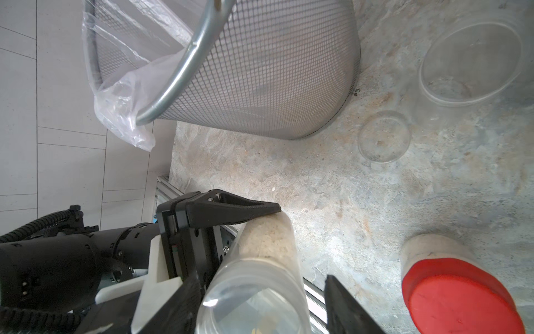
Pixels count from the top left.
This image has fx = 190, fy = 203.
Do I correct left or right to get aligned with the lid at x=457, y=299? right
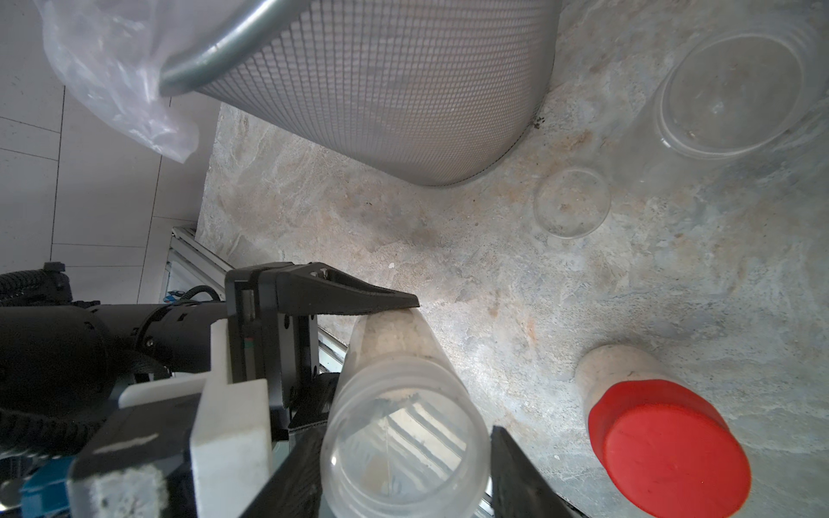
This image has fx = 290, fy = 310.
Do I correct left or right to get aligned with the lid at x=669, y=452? right
